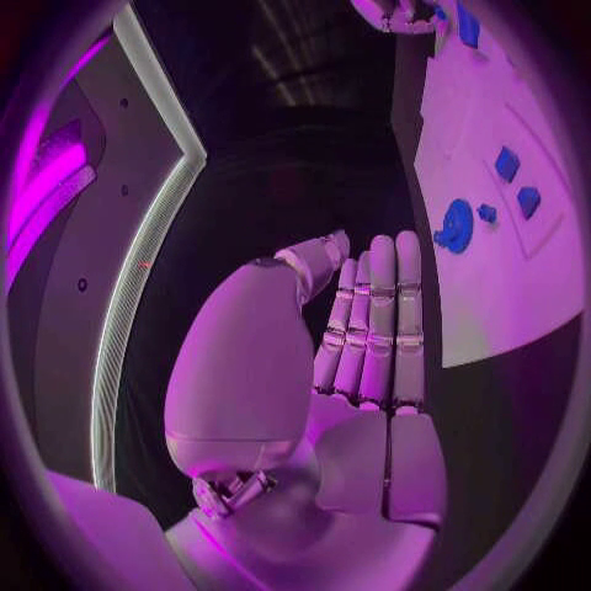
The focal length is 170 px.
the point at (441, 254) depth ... 0.22 m
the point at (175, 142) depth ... 1.18 m
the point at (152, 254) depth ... 1.03 m
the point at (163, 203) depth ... 1.12 m
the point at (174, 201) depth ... 1.21 m
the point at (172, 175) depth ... 1.19 m
